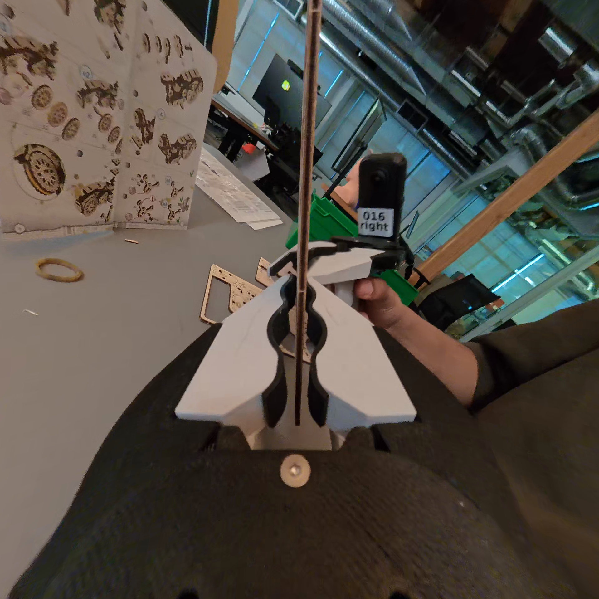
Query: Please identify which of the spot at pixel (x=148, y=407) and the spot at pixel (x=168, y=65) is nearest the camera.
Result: The nearer one is the spot at pixel (x=148, y=407).
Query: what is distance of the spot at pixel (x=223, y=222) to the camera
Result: Close to 378 millimetres.
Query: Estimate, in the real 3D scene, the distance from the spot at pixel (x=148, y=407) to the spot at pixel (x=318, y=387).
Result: Around 45 millimetres.
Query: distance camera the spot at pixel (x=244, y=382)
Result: Maybe 72 millimetres.
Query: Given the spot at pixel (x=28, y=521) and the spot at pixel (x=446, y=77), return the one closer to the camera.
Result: Should be the spot at pixel (x=28, y=521).
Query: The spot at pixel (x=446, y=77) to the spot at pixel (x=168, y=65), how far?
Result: Looks like 5064 millimetres.
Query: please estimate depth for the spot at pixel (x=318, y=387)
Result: 72 millimetres or so.
